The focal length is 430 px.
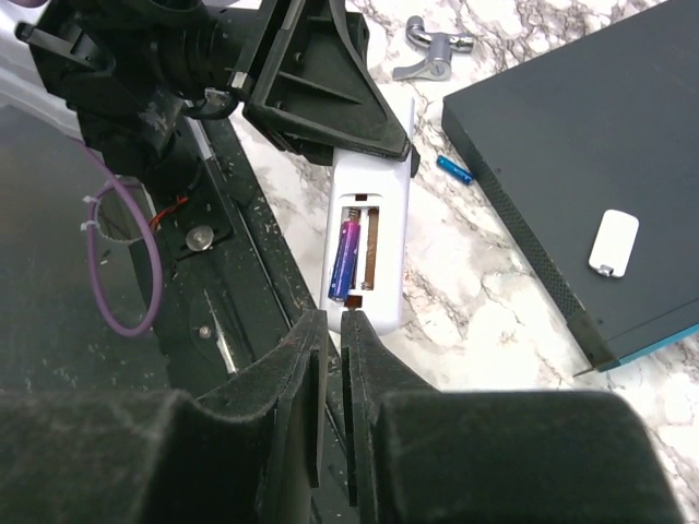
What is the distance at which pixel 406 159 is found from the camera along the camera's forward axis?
23.3 cm

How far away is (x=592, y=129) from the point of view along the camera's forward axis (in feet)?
1.285

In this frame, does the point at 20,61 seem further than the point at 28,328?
No

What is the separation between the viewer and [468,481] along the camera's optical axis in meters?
0.030

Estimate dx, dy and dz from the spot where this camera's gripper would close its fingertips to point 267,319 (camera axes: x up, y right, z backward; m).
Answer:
(-0.034, -0.077, -0.268)

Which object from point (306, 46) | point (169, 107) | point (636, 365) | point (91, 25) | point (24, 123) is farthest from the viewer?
point (24, 123)

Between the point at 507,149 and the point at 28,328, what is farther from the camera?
the point at 28,328

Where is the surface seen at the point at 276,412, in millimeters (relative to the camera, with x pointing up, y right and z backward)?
(-23, -12, -65)

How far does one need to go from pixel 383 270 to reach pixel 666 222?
278 millimetres

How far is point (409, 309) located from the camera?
39.9 centimetres

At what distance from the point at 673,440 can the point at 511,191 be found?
235 mm

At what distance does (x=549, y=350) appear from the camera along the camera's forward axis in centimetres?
36.8

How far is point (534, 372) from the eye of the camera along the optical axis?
364 mm

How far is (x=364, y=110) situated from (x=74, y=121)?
27.4 centimetres

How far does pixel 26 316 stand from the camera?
0.452 metres

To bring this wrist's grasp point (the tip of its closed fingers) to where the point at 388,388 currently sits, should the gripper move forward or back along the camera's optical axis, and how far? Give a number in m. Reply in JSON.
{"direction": "back", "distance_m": 0.069}

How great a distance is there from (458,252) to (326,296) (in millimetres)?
222

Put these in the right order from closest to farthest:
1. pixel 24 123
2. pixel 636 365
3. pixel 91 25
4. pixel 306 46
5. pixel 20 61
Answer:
pixel 306 46 → pixel 91 25 → pixel 20 61 → pixel 636 365 → pixel 24 123

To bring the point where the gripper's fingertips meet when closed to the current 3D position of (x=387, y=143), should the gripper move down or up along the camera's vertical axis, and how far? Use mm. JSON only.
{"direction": "up", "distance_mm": 82}

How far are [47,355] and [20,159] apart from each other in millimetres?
271

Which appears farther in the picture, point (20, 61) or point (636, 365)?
point (636, 365)

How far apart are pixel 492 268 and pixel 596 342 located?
4.27 inches

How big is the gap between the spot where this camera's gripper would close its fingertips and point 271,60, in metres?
0.158

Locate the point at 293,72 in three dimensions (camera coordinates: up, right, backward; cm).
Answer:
(10.7, -3.3, -23.8)

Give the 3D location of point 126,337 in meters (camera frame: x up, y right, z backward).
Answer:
(-0.074, -0.227, -0.426)

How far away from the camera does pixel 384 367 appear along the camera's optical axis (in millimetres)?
92

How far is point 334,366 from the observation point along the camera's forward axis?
0.394m
